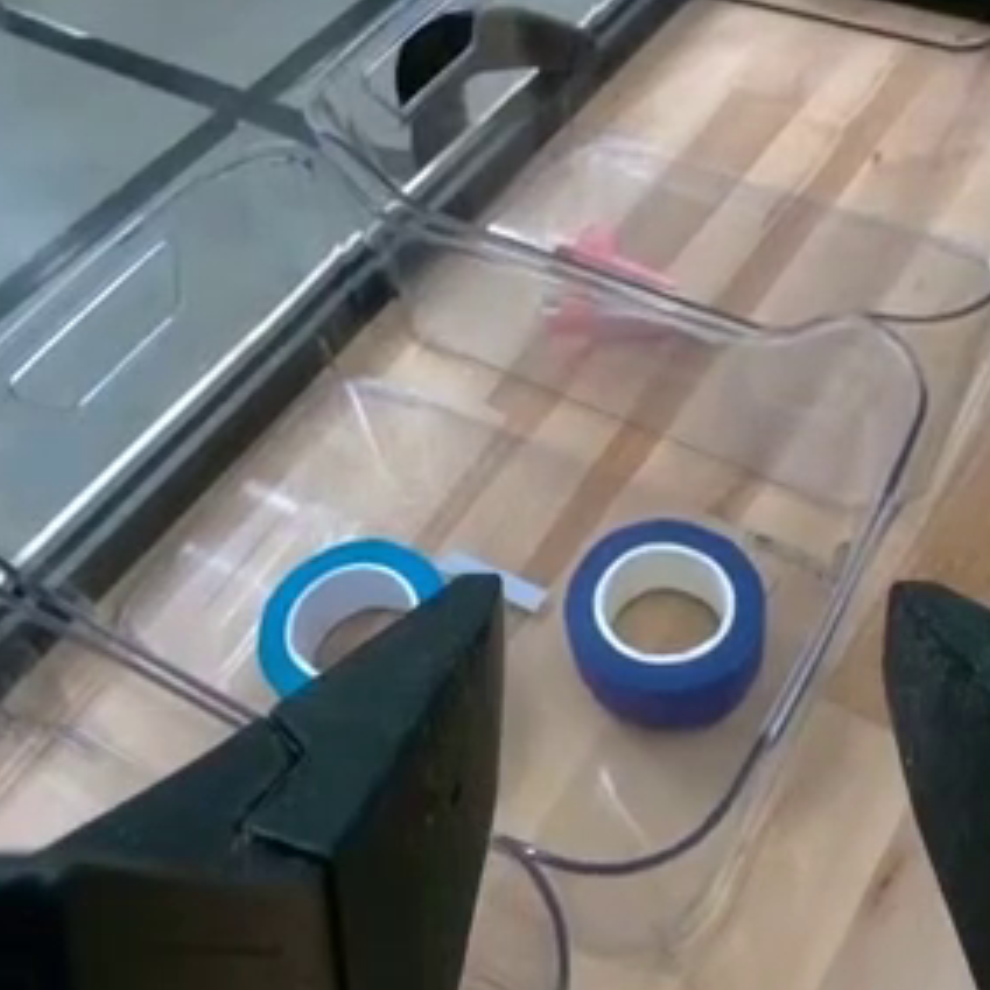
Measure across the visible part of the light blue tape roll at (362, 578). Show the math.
Real size ≈ 5.7 cm
Opposite edges: (261, 653), (410, 549)
Size in the image = √((410 − 261)² + (653 − 549)²) = 182 px
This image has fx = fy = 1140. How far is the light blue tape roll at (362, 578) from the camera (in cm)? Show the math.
Depth = focal length × real size / size in the image = 1140 × 5.7 / 182 = 35.7 cm
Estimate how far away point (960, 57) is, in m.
0.562
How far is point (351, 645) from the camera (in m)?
0.373
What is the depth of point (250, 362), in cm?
44.9
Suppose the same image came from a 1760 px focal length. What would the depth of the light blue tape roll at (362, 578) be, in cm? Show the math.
Depth = focal length × real size / size in the image = 1760 × 5.7 / 182 = 55.1 cm
